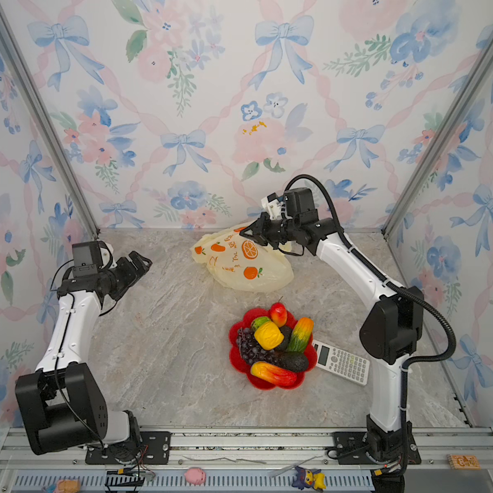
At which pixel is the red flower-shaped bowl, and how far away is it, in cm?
(236, 360), 86.6 cm
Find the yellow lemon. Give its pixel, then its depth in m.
(269, 336), 0.833 m
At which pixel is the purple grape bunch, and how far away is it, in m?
(249, 349), 0.883 m
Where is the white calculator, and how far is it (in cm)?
(354, 368), 87.6 cm
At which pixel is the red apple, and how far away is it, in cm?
(279, 312), 91.7 cm
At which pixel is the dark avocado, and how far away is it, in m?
(296, 361), 0.829 m
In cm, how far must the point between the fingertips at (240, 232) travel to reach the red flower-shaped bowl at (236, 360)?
36.4
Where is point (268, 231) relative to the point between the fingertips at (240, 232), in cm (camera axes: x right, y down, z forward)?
6.7, 0.4, -8.3
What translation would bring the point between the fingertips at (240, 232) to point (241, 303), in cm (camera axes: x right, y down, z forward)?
1.1, 22.5, 15.4
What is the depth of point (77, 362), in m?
0.447
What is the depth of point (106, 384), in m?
0.861
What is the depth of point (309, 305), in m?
1.027
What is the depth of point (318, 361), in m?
0.887
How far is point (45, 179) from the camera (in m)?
0.960
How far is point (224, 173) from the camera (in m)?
1.091
